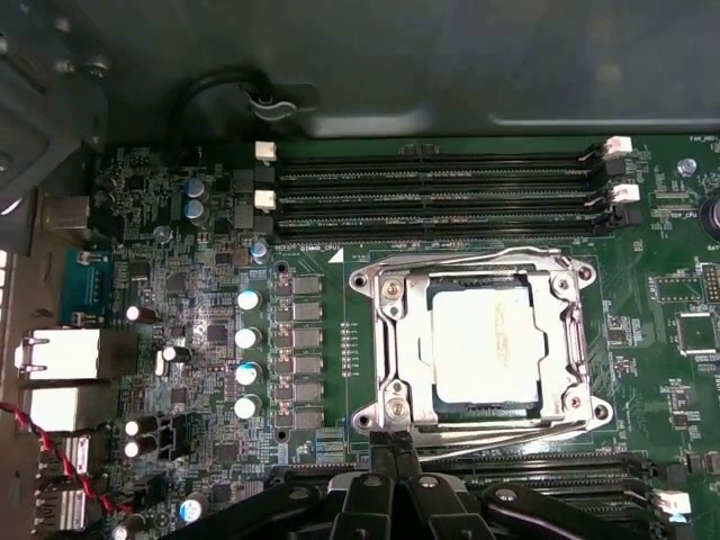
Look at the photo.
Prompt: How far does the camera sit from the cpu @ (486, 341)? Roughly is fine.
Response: The cpu @ (486, 341) sits about 172 mm away.

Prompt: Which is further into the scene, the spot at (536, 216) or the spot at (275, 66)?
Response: The spot at (536, 216) is more distant.

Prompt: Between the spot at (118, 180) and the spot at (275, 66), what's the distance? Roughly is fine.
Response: That's roughly 88 mm.

